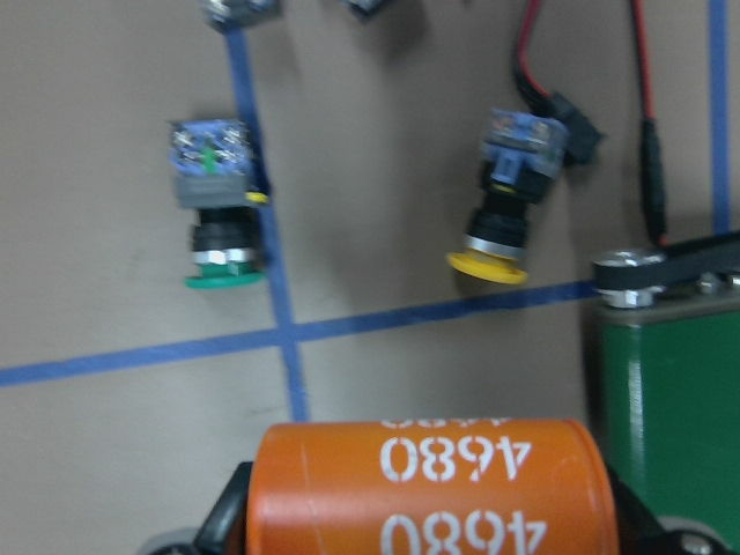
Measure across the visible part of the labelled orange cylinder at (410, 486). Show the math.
Actual span ≈ 7.8 cm
Edge pixels: (250, 486), (608, 486)
Apparent span = 608 - 250 = 358 px
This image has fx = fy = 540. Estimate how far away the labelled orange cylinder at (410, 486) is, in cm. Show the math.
Depth = focal length * actual span / apparent span = 540 * 7.8 / 358 = 11.8 cm
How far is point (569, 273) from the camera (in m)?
0.288
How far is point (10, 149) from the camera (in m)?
0.263
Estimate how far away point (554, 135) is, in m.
0.240
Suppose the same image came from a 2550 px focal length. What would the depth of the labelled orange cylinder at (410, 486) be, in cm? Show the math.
Depth = focal length * actual span / apparent span = 2550 * 7.8 / 358 = 55.6 cm
